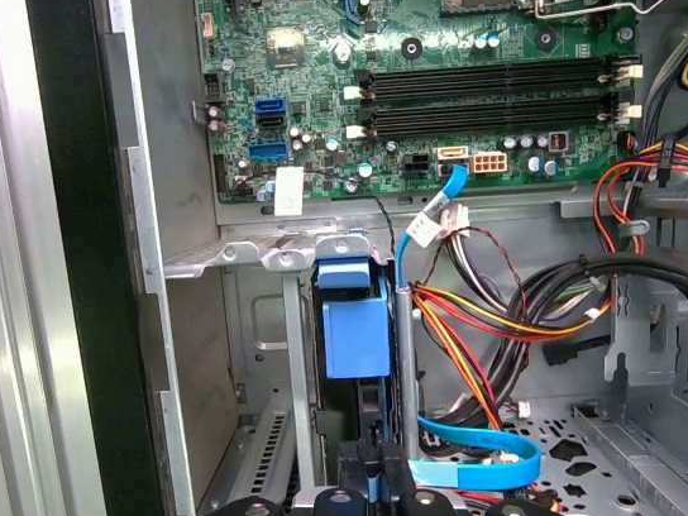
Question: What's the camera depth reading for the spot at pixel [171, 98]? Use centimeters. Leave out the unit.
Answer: 24.5

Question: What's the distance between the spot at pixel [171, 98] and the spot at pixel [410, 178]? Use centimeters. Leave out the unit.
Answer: 13.7

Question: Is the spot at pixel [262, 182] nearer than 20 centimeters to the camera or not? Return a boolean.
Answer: False

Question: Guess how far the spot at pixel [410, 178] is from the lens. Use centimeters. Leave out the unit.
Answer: 29.4

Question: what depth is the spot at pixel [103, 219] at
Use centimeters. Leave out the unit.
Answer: 14.5

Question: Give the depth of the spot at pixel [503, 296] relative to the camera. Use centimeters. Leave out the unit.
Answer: 31.3

